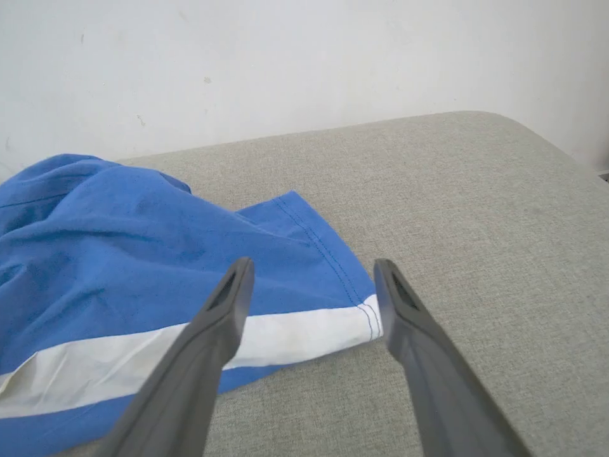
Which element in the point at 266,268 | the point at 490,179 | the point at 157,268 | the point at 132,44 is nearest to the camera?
the point at 157,268

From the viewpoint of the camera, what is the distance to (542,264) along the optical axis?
0.232 metres

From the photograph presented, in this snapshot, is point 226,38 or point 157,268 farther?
point 226,38

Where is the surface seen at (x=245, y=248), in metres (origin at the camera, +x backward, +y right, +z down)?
(-0.222, -0.042, 0.014)

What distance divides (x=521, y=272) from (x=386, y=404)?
0.145 m

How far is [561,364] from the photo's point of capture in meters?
0.179

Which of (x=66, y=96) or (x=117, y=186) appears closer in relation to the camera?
(x=117, y=186)

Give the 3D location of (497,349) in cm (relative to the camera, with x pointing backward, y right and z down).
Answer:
(-18.7, 11.9, 7.5)

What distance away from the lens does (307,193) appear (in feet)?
1.009

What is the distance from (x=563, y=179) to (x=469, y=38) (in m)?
0.322

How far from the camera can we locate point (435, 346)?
72mm

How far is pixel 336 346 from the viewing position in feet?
0.600

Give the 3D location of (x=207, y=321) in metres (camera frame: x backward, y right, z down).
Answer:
(-0.081, -0.025, 0.024)

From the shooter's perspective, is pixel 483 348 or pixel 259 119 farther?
pixel 259 119

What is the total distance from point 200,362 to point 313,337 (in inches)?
4.64

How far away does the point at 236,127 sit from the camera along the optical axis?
554 mm

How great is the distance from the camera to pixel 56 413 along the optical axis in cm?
16.6

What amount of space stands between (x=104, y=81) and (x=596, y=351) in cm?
64.1

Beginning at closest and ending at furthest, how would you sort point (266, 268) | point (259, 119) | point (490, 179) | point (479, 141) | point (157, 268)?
point (157, 268) → point (266, 268) → point (490, 179) → point (479, 141) → point (259, 119)

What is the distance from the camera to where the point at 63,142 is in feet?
1.735

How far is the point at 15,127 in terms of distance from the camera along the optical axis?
0.501m

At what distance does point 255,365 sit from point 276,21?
1.525 feet

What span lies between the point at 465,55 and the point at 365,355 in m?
0.553
